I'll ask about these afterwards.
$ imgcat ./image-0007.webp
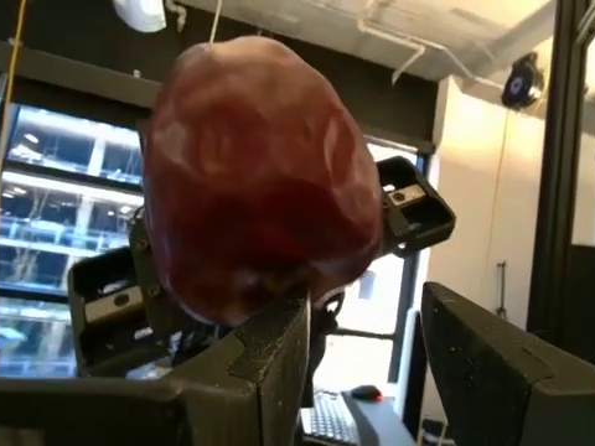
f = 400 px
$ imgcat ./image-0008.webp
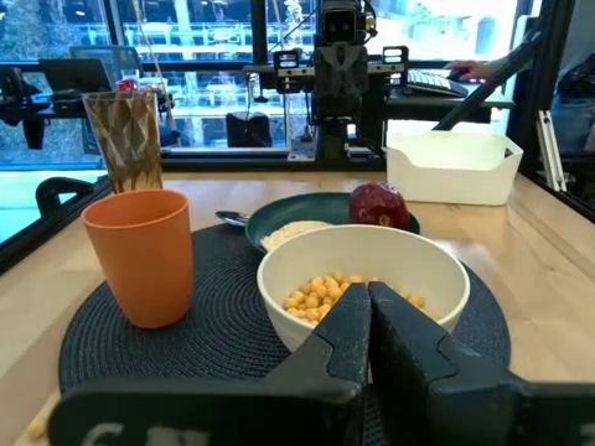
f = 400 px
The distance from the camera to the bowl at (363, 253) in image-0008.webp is 1 foot.
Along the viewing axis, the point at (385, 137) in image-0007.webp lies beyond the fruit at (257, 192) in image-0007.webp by 11 feet.
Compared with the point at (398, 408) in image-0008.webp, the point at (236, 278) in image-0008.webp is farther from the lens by 1 foot.
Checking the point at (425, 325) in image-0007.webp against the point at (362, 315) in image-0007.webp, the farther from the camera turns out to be the point at (362, 315) in image-0007.webp.
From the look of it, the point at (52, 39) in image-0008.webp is 11 feet from the camera.
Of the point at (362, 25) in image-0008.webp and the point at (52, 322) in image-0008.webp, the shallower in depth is the point at (52, 322) in image-0008.webp.
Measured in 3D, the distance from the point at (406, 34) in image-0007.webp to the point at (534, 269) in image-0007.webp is 10 feet.
